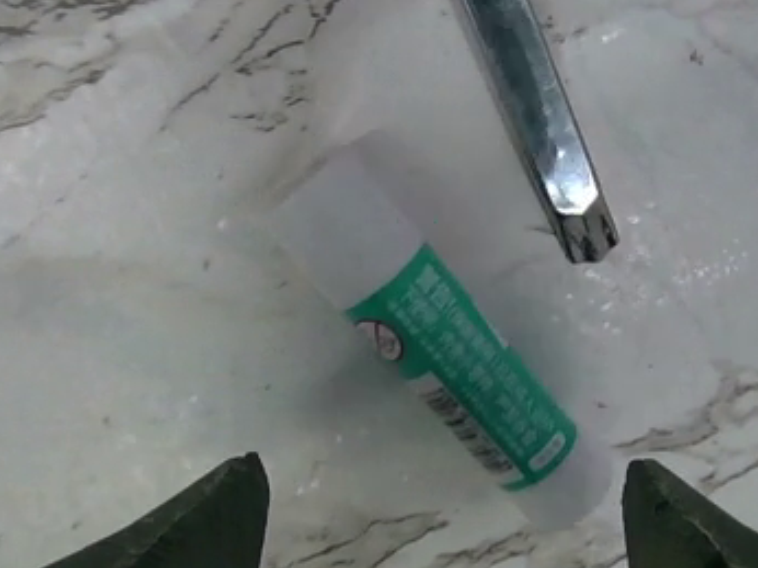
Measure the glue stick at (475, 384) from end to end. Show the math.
True size ~ 9.0 cm
Opposite edges: (309, 179), (581, 514)
Apparent size = sqrt((581 - 309)**2 + (514 - 179)**2) = 432 px
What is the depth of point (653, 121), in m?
0.159
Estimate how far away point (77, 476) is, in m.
0.171
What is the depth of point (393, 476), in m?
0.179
